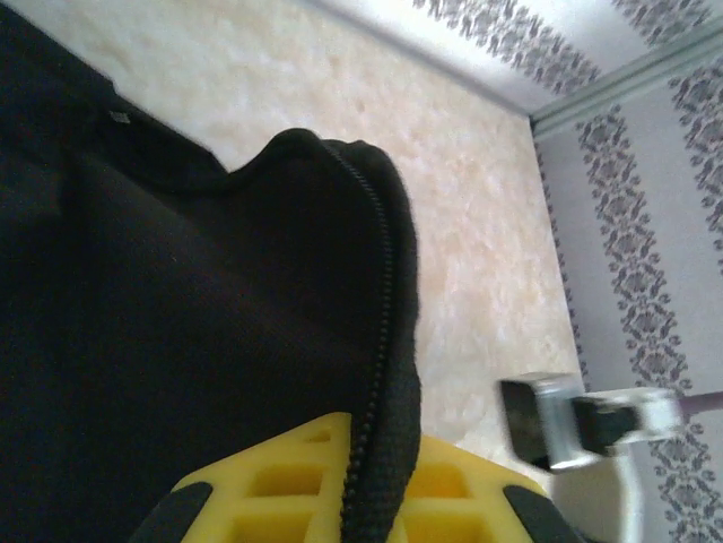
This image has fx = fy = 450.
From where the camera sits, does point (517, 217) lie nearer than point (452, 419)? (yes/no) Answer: no
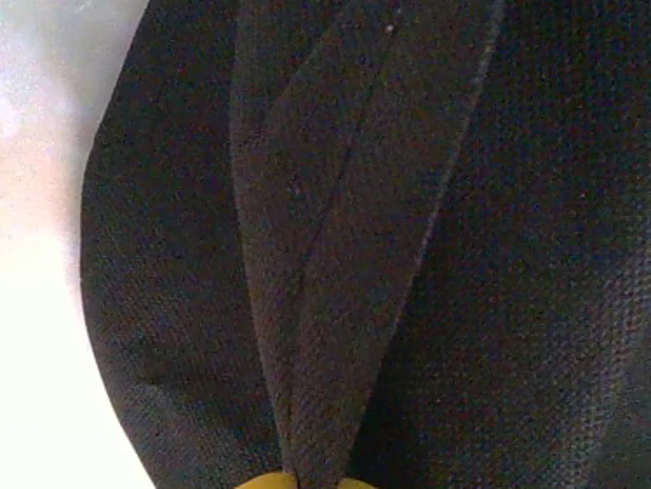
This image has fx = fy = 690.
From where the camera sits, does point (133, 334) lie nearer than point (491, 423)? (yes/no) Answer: no
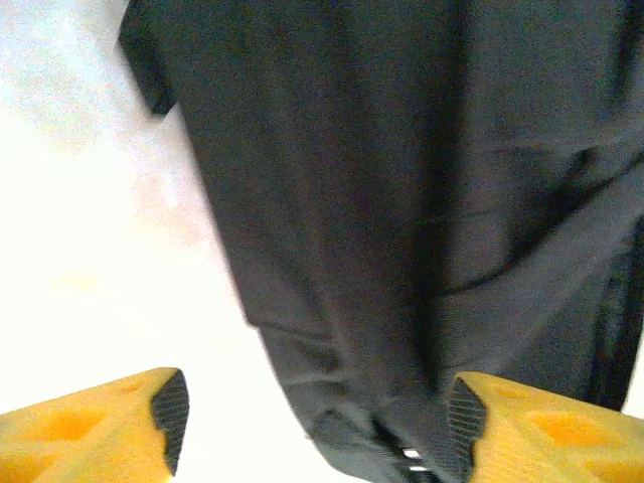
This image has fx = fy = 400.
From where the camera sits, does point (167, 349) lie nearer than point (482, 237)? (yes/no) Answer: no
